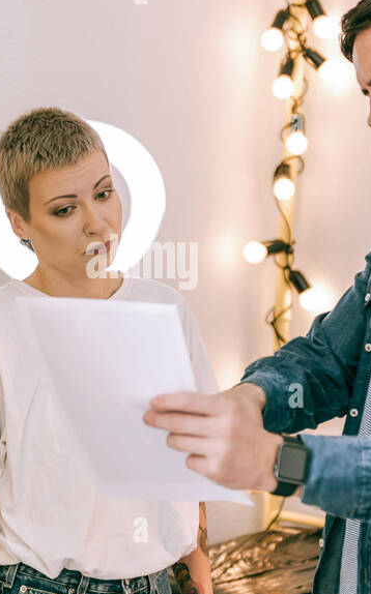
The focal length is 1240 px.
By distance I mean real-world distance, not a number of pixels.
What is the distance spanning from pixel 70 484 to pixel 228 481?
0.56 metres

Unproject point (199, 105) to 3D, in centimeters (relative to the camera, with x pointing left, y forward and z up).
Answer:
(-4, 353, 55)

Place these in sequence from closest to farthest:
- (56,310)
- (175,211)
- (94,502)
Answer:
(56,310)
(94,502)
(175,211)

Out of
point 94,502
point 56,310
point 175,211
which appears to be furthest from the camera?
point 175,211

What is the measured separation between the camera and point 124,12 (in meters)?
3.25

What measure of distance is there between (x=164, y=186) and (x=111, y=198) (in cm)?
152

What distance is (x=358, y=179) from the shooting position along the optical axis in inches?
143

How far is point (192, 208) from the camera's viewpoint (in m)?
3.53

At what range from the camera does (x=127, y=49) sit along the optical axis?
3268mm

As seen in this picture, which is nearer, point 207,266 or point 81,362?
point 81,362

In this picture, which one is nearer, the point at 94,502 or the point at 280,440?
the point at 280,440

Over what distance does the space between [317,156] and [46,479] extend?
2.18 metres

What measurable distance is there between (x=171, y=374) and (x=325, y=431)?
2.49m

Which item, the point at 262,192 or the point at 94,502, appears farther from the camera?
the point at 262,192

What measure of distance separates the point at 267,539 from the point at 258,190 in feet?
3.41

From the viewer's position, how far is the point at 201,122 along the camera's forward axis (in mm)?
3541

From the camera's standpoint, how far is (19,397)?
1.79 meters

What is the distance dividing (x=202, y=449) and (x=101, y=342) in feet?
0.52

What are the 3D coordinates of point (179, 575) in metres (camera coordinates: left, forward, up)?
(0.01, 2.02, -0.46)

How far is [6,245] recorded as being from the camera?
2755 mm

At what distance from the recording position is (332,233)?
3713 mm

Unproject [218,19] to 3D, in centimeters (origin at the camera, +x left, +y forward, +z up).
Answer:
(-9, 357, 80)

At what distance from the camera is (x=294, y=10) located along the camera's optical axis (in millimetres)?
3707
